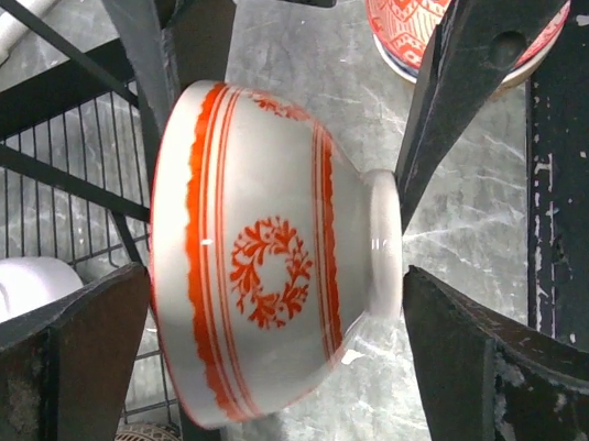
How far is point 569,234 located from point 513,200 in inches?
1.56

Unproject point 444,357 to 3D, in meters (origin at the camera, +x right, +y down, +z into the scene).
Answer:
(0.033, 0.031, 0.106)

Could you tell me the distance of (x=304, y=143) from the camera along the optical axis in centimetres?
12.9

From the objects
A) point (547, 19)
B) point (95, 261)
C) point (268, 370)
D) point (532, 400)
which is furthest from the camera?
point (95, 261)

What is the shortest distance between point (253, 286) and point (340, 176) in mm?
41

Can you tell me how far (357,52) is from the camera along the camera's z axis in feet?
1.26

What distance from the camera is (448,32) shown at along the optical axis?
0.11 m

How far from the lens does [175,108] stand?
0.410 ft

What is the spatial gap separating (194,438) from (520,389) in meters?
0.26

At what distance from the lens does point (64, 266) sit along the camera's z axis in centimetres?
38.1

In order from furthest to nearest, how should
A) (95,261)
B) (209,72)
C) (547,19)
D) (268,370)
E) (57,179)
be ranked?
(95,261)
(57,179)
(209,72)
(268,370)
(547,19)

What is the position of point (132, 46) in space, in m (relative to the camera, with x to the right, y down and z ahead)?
(-0.044, -0.047, 0.127)

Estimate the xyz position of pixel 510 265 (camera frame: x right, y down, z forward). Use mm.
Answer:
(140, 29, 307)

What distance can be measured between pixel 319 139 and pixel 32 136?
429 millimetres

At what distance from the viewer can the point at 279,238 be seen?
0.376 ft

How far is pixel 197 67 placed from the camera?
5.73 inches

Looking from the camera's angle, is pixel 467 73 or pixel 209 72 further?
pixel 209 72

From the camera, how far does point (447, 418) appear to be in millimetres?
104

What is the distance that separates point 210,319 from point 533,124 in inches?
11.62

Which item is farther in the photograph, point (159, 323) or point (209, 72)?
point (209, 72)

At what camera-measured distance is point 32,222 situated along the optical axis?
0.45 metres

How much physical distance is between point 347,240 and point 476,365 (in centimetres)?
4.9

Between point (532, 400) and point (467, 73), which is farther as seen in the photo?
point (467, 73)
